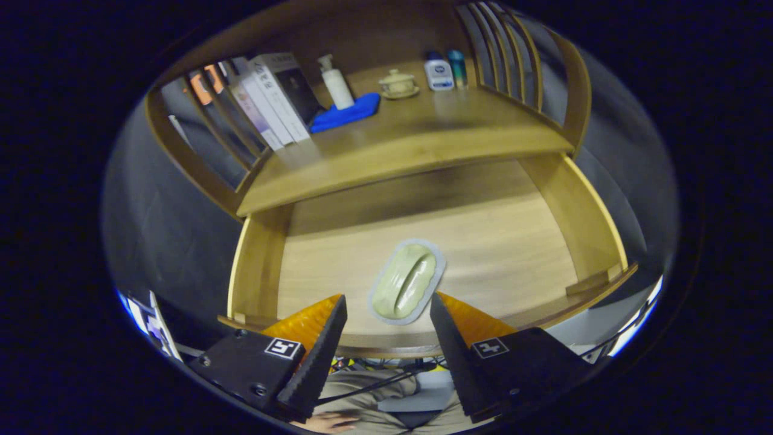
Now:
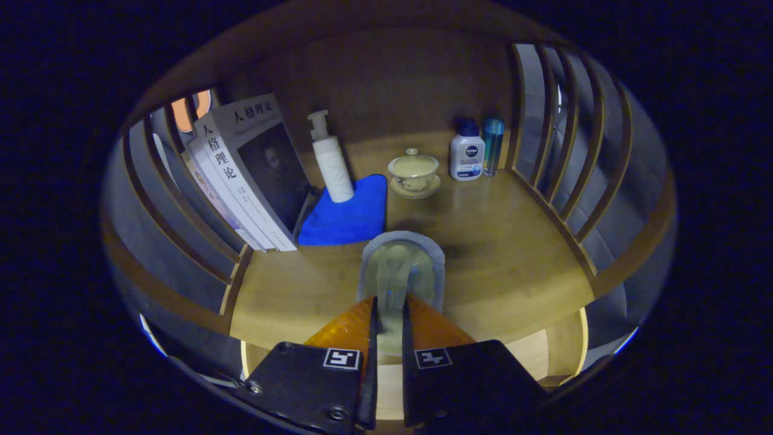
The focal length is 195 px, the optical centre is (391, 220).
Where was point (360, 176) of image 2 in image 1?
[359, 95]
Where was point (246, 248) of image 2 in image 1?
[267, 149]
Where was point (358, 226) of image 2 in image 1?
[357, 113]
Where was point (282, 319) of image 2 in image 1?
[290, 173]
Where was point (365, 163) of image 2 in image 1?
[361, 86]
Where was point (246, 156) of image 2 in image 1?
[280, 78]
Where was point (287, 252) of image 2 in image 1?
[301, 141]
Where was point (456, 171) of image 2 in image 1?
[432, 84]
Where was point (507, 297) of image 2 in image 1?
[473, 130]
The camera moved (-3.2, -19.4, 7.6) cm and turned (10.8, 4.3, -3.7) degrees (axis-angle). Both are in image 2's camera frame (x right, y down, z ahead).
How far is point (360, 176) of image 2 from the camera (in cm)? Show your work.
In image 1: (359, 95)
Lens distortion: too large to triangulate
Depth ≈ 37.8 cm
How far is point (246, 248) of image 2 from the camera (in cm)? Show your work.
In image 1: (267, 149)
Lens distortion: too large to triangulate
Depth ≈ 27.3 cm
